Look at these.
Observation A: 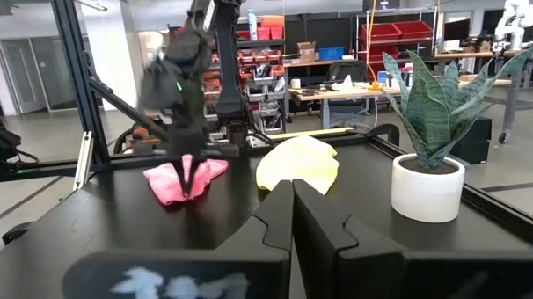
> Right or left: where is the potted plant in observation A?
right
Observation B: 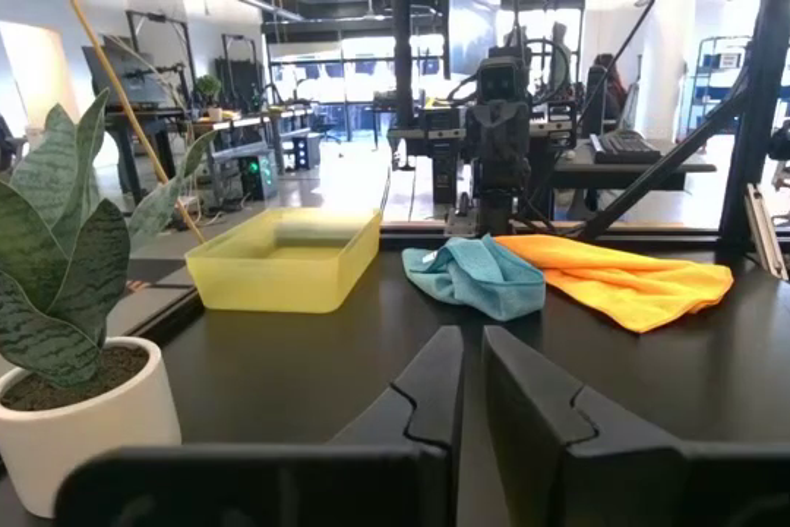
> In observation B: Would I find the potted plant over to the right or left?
left
